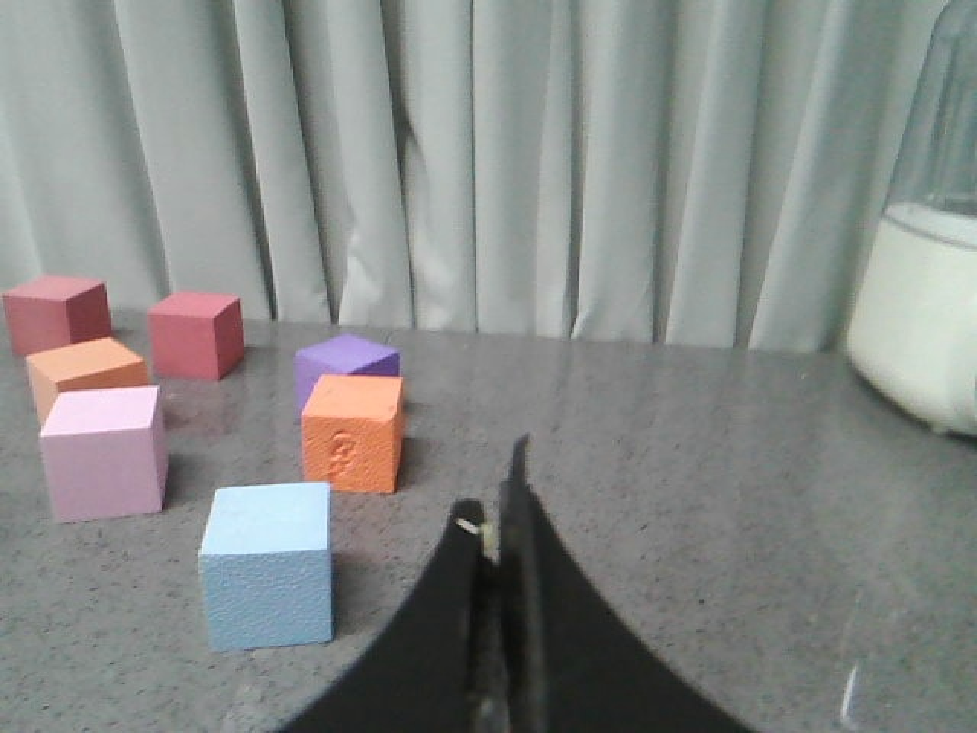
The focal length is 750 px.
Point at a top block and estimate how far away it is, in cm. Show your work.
Pixel: (194, 327)
Opposite edges: (150, 335), (243, 335)
Span in the image = 243 - 150 = 93 px
Actual span: about 7.9 cm
Depth = focal length * actual span / span in the image = 750 * 7.9 / 93 = 63.7 cm
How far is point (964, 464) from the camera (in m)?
0.59
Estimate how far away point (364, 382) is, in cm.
53.8
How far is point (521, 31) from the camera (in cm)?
69.6
